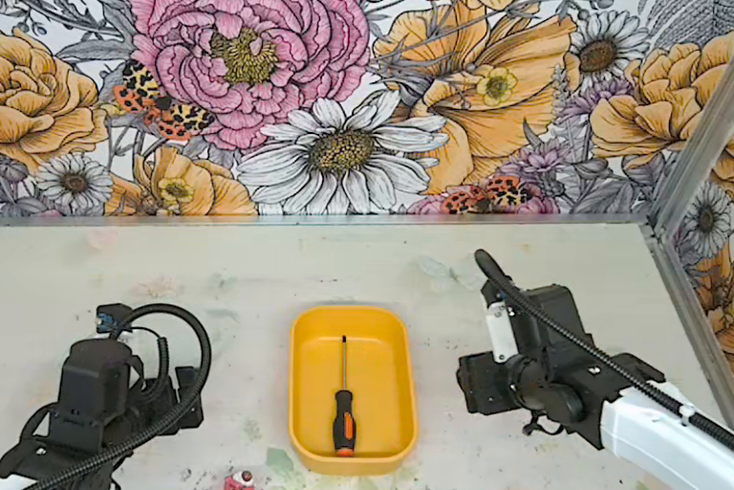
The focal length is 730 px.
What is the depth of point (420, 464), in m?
0.95
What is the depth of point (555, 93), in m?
1.10
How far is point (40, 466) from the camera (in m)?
0.61
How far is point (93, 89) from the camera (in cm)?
108.3
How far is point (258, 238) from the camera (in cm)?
122.6
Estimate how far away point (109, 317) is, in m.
0.75
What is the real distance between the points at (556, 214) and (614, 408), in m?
0.76
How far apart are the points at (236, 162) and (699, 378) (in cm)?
77.1
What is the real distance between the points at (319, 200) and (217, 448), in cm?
48.4
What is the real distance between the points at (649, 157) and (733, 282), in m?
0.24
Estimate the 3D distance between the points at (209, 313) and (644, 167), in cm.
75.5
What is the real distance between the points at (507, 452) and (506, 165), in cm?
48.4
